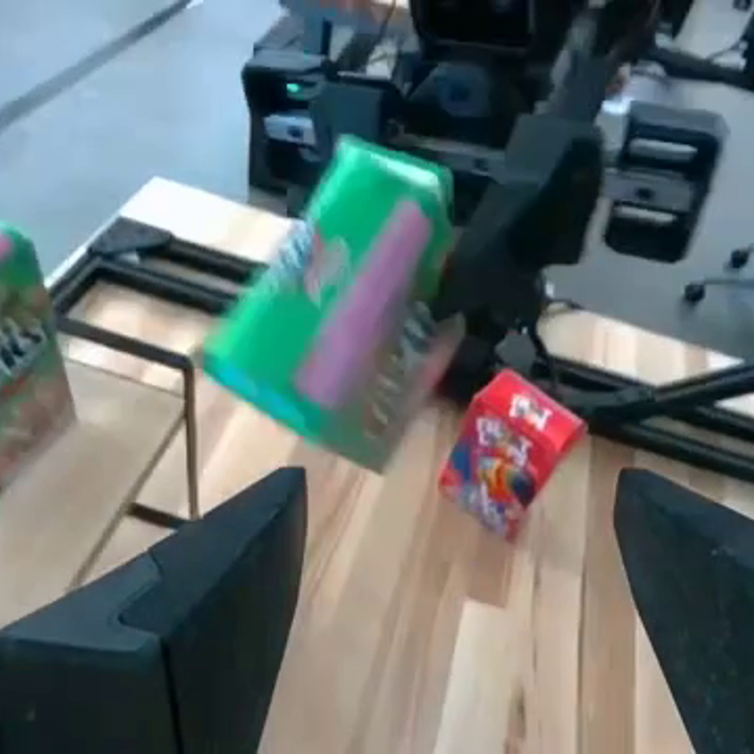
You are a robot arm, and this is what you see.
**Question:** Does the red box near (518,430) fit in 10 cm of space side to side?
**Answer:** yes

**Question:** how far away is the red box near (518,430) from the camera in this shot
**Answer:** about 47.8 cm

